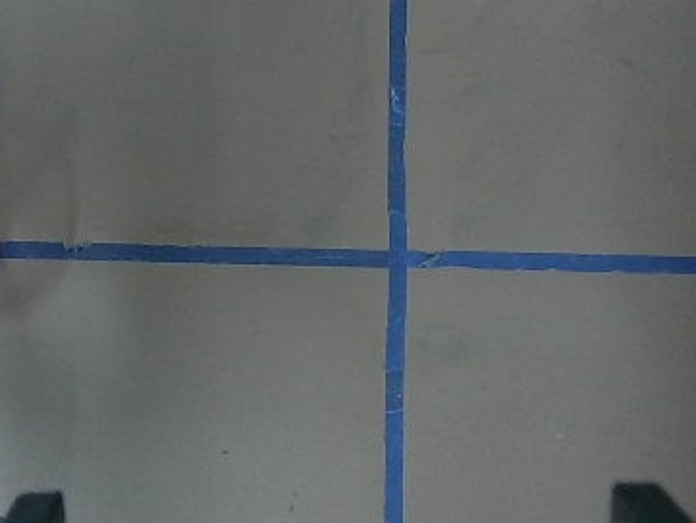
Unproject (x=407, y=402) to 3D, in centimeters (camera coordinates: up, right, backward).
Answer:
(-7.8, 3.3, -51.1)

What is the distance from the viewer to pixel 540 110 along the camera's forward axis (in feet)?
1.69

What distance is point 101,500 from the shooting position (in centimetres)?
50.3

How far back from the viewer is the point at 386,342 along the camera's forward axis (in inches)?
20.10

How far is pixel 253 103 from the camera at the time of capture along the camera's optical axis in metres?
0.51

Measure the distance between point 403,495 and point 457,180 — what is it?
0.582ft

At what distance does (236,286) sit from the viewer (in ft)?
1.66

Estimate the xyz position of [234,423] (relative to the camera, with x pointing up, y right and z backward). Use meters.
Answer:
(-0.090, -0.064, -0.507)

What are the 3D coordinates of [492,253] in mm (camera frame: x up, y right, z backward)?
(5, 81, -514)

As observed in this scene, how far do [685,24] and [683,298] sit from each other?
156 millimetres

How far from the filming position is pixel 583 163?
517 millimetres

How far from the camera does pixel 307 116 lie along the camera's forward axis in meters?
0.51

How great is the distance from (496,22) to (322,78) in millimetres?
106

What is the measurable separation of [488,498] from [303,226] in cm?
18.1

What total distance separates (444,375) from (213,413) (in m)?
0.13

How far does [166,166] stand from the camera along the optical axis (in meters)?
0.51

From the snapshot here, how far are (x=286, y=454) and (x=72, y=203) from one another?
0.614 feet

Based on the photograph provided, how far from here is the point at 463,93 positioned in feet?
1.69
